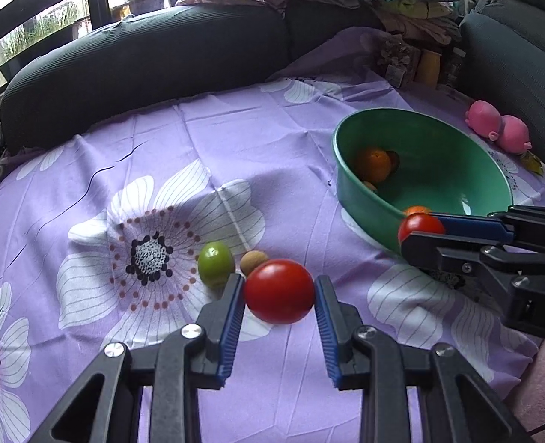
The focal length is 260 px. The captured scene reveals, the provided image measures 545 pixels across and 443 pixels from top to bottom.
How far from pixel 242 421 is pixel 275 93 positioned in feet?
1.63

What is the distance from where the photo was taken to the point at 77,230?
22.9cm

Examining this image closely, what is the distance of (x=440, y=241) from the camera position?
0.344 feet

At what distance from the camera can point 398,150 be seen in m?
0.31

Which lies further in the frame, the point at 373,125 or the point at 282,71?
the point at 282,71

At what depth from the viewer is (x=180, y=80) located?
1.535 feet

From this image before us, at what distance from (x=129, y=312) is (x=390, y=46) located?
696mm

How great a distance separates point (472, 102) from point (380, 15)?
14.03 inches

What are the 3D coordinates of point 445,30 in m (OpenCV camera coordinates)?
(0.491, -0.550, 0.478)

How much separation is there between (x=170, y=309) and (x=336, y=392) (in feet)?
0.49

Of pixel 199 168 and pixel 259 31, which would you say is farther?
pixel 259 31

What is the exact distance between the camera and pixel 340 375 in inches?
2.55

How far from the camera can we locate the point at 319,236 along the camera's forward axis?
225 mm

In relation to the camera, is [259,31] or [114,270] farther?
[259,31]

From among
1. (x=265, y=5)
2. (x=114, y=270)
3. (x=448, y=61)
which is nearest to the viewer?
(x=114, y=270)

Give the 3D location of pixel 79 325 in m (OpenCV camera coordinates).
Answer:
(-0.167, 0.090, 0.169)

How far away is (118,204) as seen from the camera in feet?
0.83

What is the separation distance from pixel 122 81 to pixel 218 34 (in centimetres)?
22.4

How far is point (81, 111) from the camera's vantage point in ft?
1.36

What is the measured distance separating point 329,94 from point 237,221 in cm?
34.8

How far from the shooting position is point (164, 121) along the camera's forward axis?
404 mm

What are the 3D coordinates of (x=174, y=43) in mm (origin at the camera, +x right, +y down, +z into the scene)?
(-206, -365, 425)

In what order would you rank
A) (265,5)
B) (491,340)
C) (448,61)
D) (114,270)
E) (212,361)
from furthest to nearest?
(448,61) → (265,5) → (114,270) → (491,340) → (212,361)
